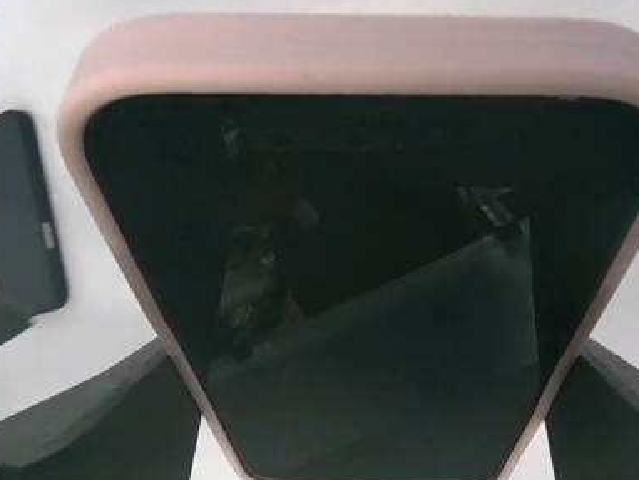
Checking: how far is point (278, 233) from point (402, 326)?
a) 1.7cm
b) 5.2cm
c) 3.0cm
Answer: c
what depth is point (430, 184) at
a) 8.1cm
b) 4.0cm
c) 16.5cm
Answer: a
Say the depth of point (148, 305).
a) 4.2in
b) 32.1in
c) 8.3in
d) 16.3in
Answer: a
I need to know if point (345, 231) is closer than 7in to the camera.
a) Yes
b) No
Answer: a
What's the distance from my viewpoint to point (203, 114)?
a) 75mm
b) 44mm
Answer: a
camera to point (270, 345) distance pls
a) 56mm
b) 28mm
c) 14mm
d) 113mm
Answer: d
